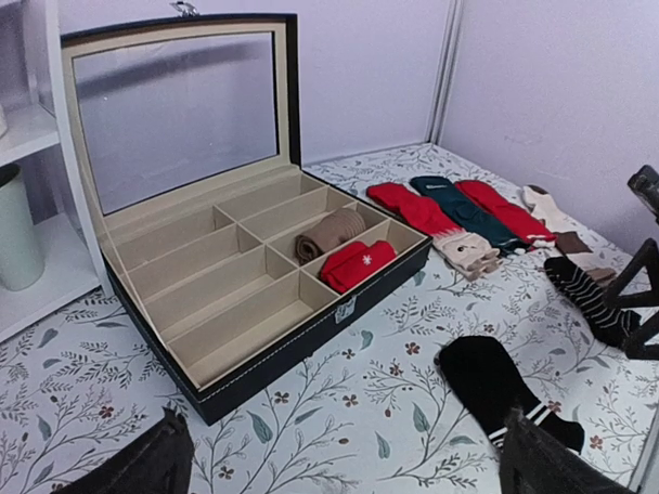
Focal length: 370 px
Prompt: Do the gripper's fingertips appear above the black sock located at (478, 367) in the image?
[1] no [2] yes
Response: [1] no

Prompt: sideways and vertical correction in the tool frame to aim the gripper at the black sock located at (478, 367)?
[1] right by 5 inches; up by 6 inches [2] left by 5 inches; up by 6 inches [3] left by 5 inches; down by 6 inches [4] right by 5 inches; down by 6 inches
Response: [4] right by 5 inches; down by 6 inches

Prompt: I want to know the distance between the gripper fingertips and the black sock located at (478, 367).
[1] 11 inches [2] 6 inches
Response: [1] 11 inches

